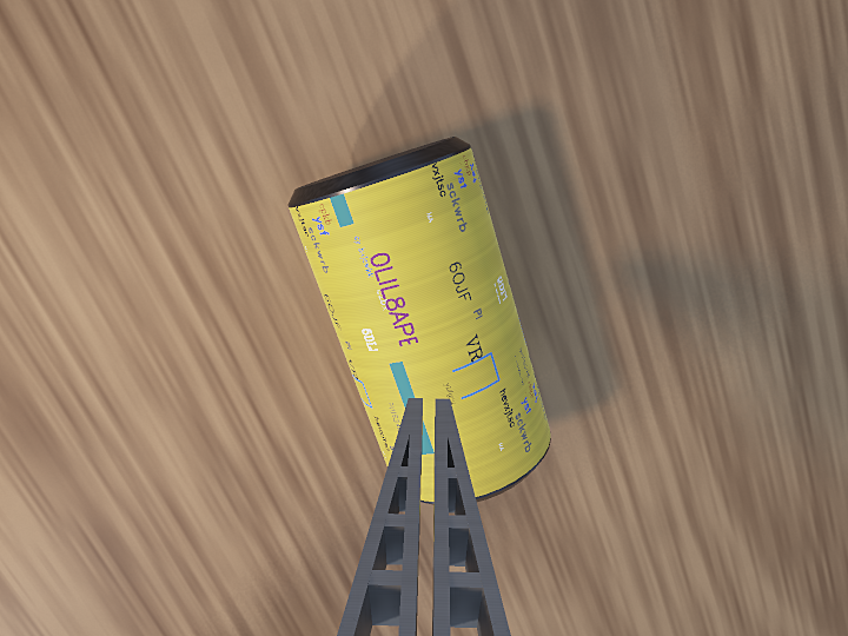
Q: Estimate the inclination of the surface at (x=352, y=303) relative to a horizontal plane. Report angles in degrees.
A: 40
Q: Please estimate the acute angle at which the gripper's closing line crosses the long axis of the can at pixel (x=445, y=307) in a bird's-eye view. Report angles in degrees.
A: 72
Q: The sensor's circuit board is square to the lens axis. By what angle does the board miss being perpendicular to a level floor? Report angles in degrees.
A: 73
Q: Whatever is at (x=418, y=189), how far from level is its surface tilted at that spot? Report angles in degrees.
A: 17
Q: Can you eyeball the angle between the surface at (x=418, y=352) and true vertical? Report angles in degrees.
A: 80
